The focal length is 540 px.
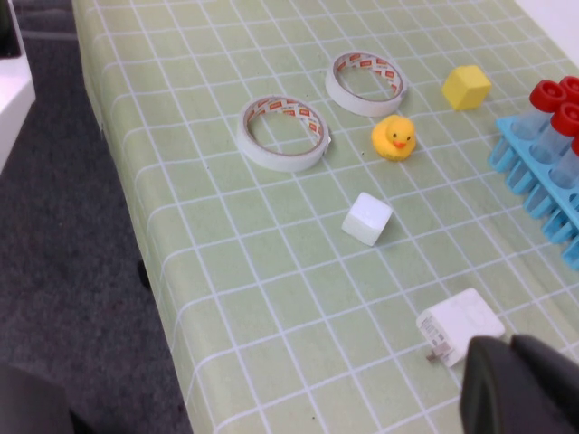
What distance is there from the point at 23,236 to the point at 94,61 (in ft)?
2.75

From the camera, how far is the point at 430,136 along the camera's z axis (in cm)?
61.5

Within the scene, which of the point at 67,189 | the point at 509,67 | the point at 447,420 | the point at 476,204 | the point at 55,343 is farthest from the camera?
the point at 67,189

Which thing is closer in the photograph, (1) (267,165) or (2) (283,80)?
(1) (267,165)

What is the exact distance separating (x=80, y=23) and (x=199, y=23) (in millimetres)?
150

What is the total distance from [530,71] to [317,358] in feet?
1.67

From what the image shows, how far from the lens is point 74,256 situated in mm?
1309

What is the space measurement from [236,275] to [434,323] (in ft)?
0.56

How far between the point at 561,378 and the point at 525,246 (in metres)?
0.50

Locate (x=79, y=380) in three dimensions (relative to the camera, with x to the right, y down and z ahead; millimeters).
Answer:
(-423, 328, 1147)

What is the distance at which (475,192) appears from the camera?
57.9cm

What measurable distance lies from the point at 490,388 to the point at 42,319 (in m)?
1.26

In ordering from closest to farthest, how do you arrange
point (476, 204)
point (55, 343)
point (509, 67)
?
point (476, 204) < point (509, 67) < point (55, 343)

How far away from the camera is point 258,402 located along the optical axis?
40.7cm

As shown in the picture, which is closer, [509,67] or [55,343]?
[509,67]

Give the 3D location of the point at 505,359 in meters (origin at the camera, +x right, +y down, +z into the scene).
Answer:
(0.040, 0.025, 0.100)

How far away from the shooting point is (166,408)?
3.754 ft

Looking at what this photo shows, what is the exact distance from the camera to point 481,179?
23.29 inches

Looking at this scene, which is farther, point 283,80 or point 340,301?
point 283,80

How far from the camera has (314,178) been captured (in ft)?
1.80

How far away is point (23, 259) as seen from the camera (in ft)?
4.21

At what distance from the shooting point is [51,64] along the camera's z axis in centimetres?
166.2

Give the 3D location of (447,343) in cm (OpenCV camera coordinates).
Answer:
(13.4, 9.8, 44.6)
